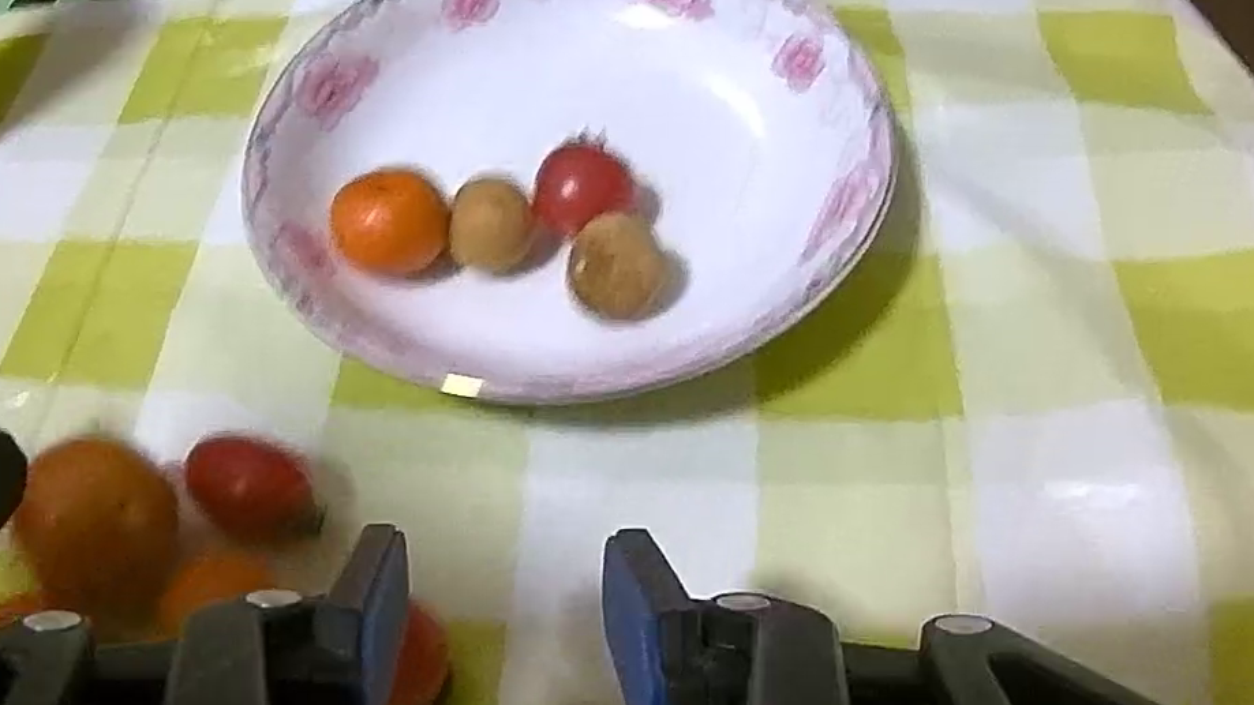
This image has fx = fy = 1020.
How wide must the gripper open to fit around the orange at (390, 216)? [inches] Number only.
1.3
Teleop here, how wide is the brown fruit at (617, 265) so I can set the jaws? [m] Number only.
0.026
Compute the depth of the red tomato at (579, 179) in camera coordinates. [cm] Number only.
27.1
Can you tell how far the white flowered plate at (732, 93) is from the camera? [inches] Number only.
12.2
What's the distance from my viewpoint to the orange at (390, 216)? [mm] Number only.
269
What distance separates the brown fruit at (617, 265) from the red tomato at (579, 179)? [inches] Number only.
1.3
